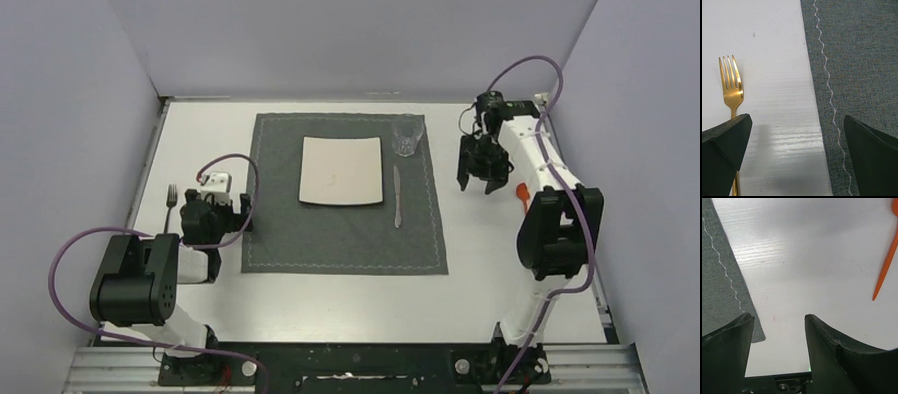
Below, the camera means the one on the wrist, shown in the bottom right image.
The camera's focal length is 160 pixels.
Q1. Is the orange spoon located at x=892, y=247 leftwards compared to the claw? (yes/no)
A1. no

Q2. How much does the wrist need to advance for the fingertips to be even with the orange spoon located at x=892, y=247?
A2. about 109 mm

